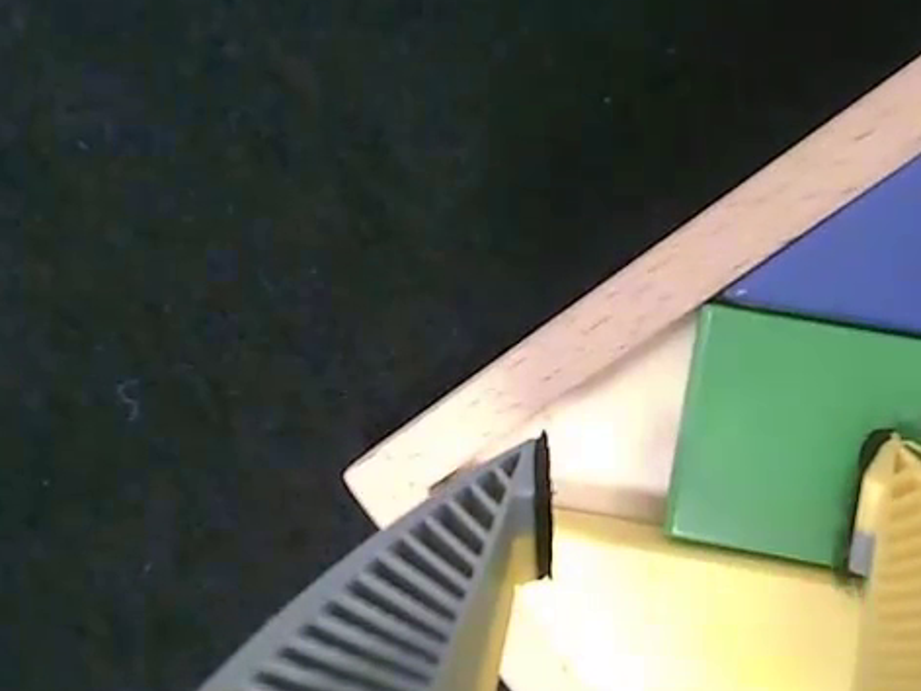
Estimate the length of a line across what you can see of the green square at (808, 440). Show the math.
True size ≈ 3.6 cm
Edge pixels: (787, 560), (830, 323)
Size in pixels = sqrt((830 - 787)^2 + (560 - 323)^2) = 241 px
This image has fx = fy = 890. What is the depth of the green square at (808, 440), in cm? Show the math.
Depth = focal length * true size / size in pixels = 890 * 3.6 / 241 = 13.3 cm
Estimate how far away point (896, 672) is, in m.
0.09
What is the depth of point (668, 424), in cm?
13.4
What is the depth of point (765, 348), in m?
0.12
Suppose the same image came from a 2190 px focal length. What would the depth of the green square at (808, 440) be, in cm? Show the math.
Depth = focal length * true size / size in pixels = 2190 * 3.6 / 241 = 32.7 cm
